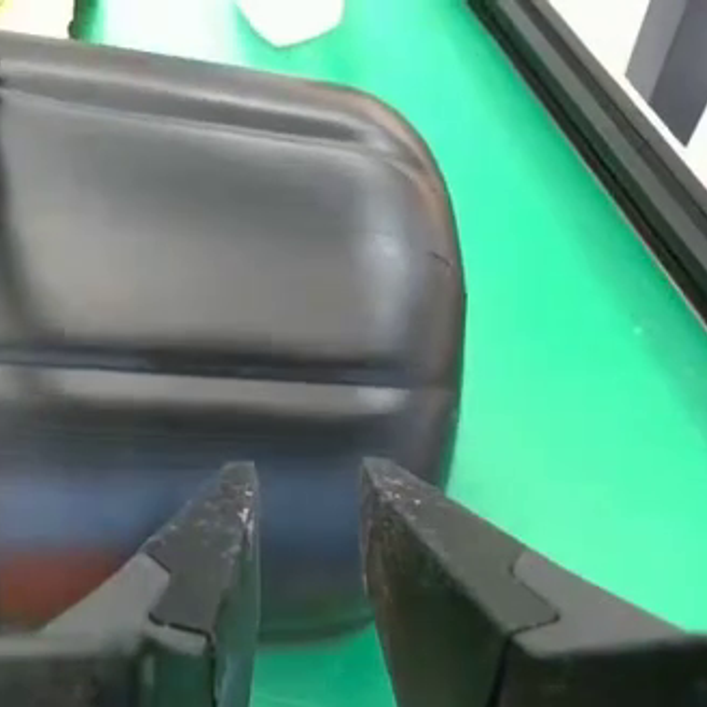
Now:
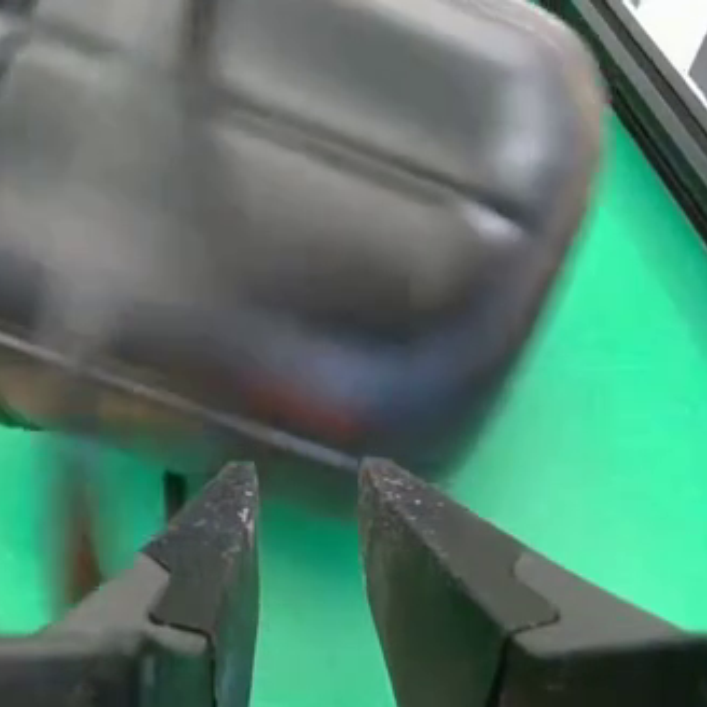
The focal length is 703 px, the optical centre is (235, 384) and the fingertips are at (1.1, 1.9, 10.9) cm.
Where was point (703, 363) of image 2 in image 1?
[618, 323]
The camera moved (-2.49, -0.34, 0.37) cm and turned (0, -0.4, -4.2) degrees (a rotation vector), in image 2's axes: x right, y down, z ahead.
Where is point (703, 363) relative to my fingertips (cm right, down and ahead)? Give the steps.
In image 1: (618, 323)
Lens distortion: small
Without the rotation = (618, 323) rotated by (0, 0.4, 4.2) degrees = (628, 351)
Shift in x = 628 - 703 = -75 px
Pixels from centre = 628 - 235 = 393 px
Depth = (focal length * move right - pixels from centre * move ahead) / shift = (703 * (-2.49) - 393 * 0.37) / (-75) = (-1750.47 - 145.41) / (-75) = -1895.88 / (-75) = 25.3 cm
Right of the camera ~ 17.1 cm
Down from the camera ~ -0.8 cm
Offset = (right, down, depth) - fingertips = (17.1, -0.8, 25.3) - (1.1, 1.9, 10.9) = (16.0, -2.7, 14.4) cm
Between the fingers? no
